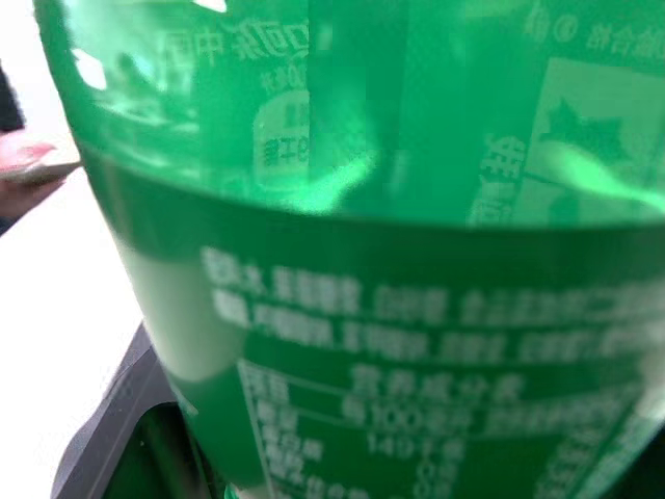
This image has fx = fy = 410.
Operator: Find the depth of the spot at pixel (3, 399). (Unit: cm)
Robot: 21.0
Operator: What's the z-distance of the spot at pixel (5, 315) from the camera? (Unit: cm)
Robot: 25.7
Operator: Please tell me the depth of the spot at pixel (631, 366) as seen from the camera. (Unit: cm)
Robot: 4.9
Operator: Give me the range from the camera to the spot at pixel (12, 268). (Unit: cm)
Robot: 29.3
Operator: What distance is the spot at pixel (483, 385) from the camera at? (Unit: cm)
Robot: 4.9
